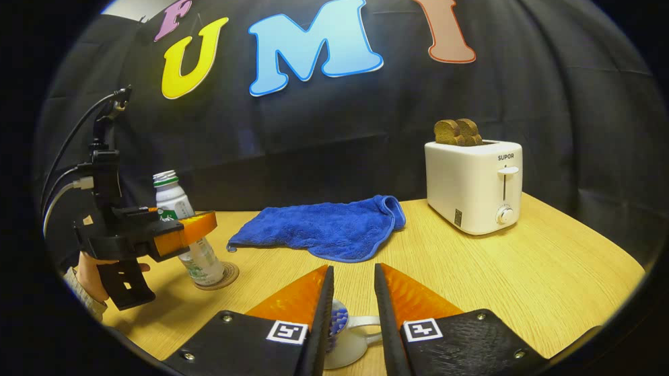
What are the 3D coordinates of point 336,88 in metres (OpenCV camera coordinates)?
(0.001, -0.286, 0.493)

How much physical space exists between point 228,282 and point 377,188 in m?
0.437

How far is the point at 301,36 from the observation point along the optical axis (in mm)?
457

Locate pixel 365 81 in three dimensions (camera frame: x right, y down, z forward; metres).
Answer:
(0.076, -0.305, 0.477)

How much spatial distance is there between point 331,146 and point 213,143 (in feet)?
1.257

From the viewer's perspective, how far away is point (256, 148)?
577 millimetres

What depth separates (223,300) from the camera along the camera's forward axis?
0.749ft

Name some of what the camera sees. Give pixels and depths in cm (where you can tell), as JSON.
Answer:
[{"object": "coaster", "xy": [230, 272], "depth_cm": 29.6}, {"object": "teapot", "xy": [346, 339]}]

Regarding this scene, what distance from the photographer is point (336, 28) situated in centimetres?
43.5

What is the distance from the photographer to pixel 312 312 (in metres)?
0.087

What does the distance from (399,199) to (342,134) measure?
0.249 metres

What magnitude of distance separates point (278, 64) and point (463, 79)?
1.701 ft

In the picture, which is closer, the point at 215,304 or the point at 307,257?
the point at 215,304

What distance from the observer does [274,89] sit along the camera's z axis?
51.7cm

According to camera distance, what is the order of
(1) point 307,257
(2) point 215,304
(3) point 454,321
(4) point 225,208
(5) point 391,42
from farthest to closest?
(4) point 225,208
(5) point 391,42
(1) point 307,257
(2) point 215,304
(3) point 454,321

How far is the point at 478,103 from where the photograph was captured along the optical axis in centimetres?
45.5

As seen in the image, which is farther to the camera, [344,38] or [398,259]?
[344,38]

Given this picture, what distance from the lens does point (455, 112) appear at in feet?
1.556
